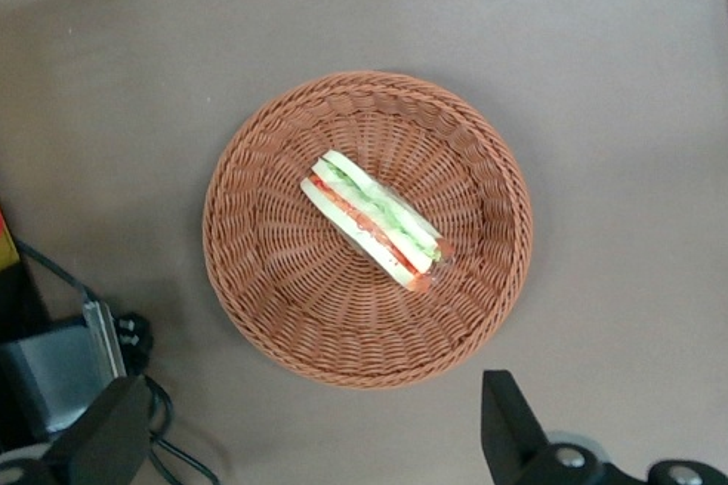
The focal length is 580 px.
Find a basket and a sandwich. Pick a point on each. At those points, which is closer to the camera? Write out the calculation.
Basket: pixel (305, 297), depth: about 56.4 cm
Sandwich: pixel (378, 221), depth: about 47.0 cm
Depths: 47.0 < 56.4
Answer: sandwich
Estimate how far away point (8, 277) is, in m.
0.525
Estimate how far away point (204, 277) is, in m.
0.569
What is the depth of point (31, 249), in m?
0.554
